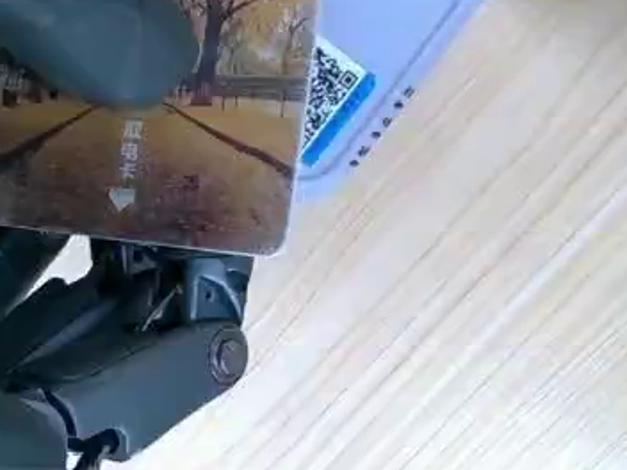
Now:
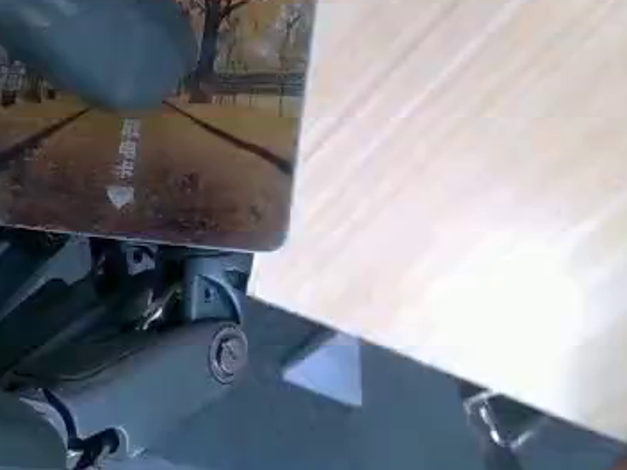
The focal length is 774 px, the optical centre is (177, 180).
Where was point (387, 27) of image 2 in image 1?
[444, 268]
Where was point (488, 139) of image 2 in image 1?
[561, 387]
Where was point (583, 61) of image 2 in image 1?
out of view
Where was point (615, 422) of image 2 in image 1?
out of view
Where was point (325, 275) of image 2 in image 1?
out of view
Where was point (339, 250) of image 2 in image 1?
out of view
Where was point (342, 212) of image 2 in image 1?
out of view
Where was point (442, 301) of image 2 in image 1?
out of view
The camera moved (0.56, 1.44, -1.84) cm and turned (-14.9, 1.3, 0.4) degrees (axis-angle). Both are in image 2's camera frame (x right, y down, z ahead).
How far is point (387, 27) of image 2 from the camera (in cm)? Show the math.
In image 1: (444, 268)
Lens distortion: small
Without the rotation = (444, 268) rotated by (14.9, -1.3, -0.4) degrees = (426, 64)
Disparity in x = 426 - 387 = 39 px
Pixels from centre = 426 - 177 = 249 px
Depth = (focal length * move right - pixels from centre * move ahead) / disparity = (774 * 0.56 - 249 * (-1.84)) / 39 = (433.44 - (-458.16)) / 39 = 891.6 / 39 = 22.9 cm
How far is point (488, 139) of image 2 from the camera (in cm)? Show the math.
In image 1: (561, 387)
Lens distortion: small
Without the rotation = (561, 387) rotated by (14.9, -1.3, -0.4) degrees = (528, 177)
Disparity in x = 528 - 488 = 40 px
Pixels from centre = 528 - 177 = 351 px
Depth = (focal length * move right - pixels from centre * move ahead) / disparity = (774 * 0.56 - 351 * (-1.84)) / 40 = (433.44 - (-645.84)) / 40 = 1079.28 / 40 = 27.0 cm
